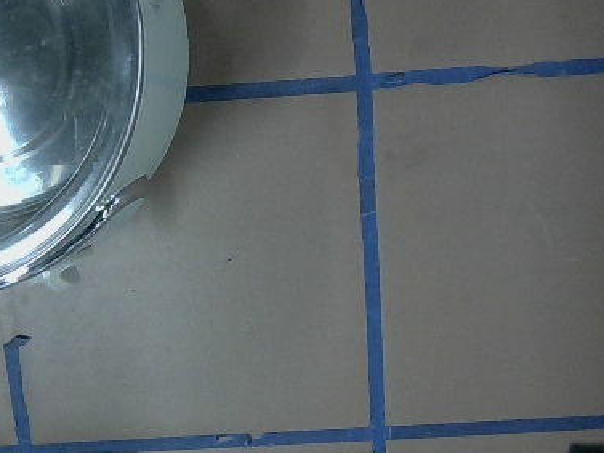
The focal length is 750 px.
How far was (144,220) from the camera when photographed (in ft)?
1.58

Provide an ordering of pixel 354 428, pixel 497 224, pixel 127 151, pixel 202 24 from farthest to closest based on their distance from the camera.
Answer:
pixel 354 428
pixel 497 224
pixel 202 24
pixel 127 151

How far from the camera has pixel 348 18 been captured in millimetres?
454

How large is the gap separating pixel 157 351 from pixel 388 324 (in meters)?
0.15

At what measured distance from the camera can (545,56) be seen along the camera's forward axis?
45.9 cm

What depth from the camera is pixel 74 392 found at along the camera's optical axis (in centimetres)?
51.0

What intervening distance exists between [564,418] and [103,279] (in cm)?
32.3

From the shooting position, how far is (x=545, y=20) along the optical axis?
0.45 m

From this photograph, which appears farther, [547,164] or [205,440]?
[205,440]

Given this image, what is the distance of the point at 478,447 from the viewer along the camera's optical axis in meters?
0.52

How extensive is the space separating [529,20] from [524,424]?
0.27 m

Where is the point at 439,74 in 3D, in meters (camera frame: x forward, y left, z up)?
(0.462, -0.085, 0.094)

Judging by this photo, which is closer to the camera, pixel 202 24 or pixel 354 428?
pixel 202 24

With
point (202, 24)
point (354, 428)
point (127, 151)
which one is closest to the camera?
point (127, 151)

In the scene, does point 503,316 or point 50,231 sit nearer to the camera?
point 50,231

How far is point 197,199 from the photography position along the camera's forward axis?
0.48m

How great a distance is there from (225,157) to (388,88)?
112mm

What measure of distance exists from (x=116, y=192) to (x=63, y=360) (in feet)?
0.62

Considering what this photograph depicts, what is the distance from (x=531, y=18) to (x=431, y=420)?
270 mm

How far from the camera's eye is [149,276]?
491mm

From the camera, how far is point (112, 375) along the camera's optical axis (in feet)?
1.66

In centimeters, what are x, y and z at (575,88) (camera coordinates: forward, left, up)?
(46.4, -17.0, 8.6)

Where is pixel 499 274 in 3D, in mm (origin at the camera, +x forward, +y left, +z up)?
(491, -128, -31)
